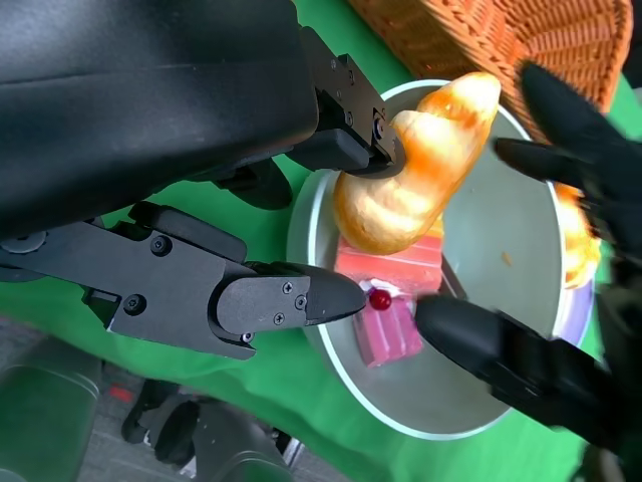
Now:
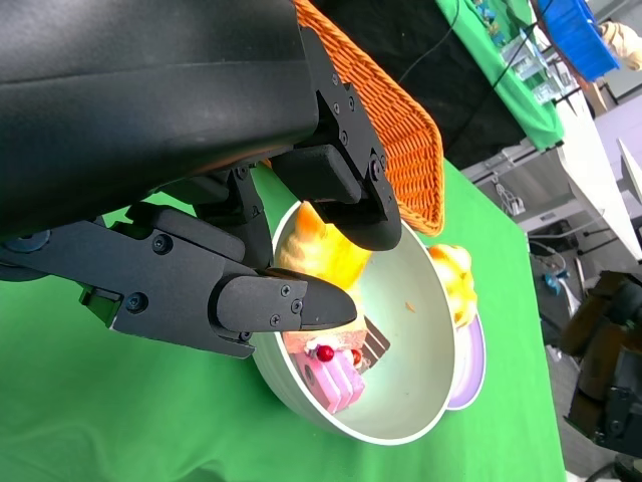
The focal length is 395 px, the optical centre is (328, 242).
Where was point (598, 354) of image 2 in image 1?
out of view
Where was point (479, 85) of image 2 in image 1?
out of view
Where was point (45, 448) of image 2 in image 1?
[62, 315]
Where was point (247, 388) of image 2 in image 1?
hidden
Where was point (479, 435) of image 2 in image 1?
hidden
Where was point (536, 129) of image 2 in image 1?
out of view
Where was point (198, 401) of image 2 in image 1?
hidden
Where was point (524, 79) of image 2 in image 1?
out of view
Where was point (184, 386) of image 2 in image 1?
hidden
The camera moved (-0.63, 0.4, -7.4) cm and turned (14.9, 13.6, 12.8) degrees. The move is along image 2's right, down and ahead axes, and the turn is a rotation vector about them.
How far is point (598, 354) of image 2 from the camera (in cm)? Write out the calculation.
Match in image 1: out of view, so can't triangulate
Estimated depth ≈ 26.5 cm
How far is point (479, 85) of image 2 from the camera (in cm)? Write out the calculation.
Match in image 1: out of view, so can't triangulate
Estimated depth ≈ 97.2 cm
